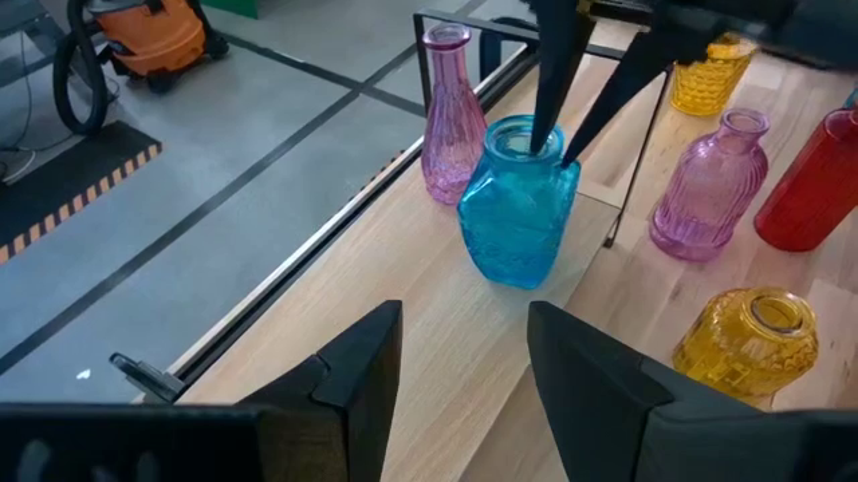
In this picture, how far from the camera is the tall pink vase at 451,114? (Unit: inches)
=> 13.3in
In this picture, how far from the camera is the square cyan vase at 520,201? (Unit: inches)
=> 10.0in
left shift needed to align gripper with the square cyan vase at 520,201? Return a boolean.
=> false
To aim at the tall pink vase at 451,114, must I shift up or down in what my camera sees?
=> up
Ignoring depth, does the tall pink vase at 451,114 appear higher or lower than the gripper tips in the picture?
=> higher
